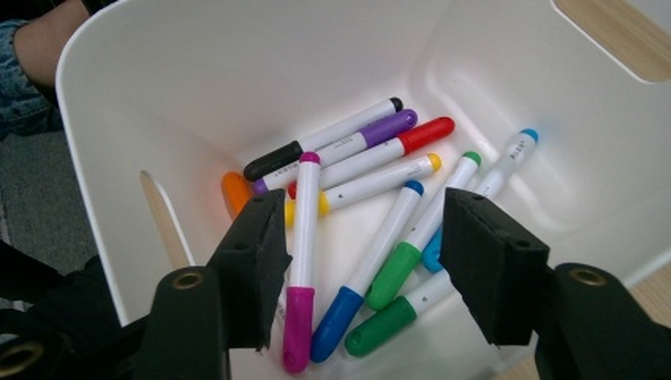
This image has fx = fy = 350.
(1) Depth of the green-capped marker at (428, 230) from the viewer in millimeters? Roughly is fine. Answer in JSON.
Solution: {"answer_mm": 227}
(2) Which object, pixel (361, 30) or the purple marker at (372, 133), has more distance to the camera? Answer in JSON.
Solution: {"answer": "purple marker at (372, 133)"}
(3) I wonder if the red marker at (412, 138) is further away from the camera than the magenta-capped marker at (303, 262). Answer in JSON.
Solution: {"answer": true}
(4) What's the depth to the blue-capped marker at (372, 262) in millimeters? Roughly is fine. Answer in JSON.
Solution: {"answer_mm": 221}
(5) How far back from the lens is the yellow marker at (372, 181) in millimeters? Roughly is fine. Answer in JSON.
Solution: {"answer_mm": 245}
